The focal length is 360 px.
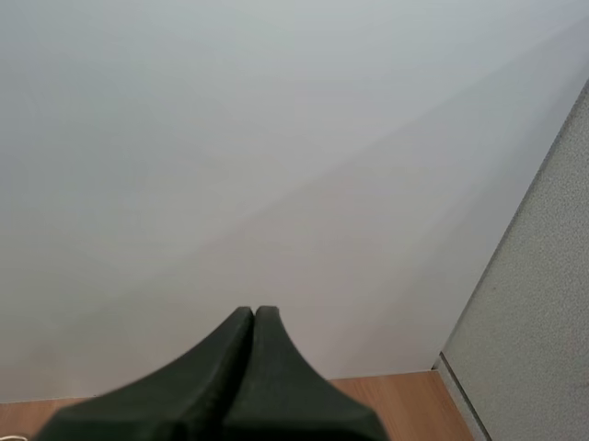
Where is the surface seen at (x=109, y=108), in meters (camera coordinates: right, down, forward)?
(-0.178, -0.109, 0.335)

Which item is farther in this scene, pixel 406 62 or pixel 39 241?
pixel 39 241

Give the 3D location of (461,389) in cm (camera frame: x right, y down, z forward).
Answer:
(29.0, 29.1, 62.2)

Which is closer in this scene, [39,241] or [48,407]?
[39,241]

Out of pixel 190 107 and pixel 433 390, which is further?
pixel 433 390

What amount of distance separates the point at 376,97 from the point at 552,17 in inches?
7.65

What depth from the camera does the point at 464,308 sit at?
609mm

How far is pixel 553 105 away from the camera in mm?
420

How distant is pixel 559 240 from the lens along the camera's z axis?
44.5cm

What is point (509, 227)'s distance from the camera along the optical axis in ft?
1.70

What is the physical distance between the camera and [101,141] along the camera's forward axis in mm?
351

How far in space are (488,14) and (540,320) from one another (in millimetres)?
381

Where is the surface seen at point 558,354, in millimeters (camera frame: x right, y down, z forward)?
(330, 164, 445)

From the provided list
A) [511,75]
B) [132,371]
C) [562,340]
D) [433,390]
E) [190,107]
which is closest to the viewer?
[190,107]

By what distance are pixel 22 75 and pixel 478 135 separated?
0.47 metres

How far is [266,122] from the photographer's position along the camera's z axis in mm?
369

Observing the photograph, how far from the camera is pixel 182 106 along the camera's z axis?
34.5 cm

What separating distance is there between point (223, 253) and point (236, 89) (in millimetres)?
203

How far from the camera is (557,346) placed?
0.45 meters

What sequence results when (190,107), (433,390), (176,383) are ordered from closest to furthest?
(176,383) → (190,107) → (433,390)

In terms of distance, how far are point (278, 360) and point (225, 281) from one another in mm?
416

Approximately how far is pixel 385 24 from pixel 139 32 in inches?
8.80

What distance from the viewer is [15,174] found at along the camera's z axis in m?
0.35
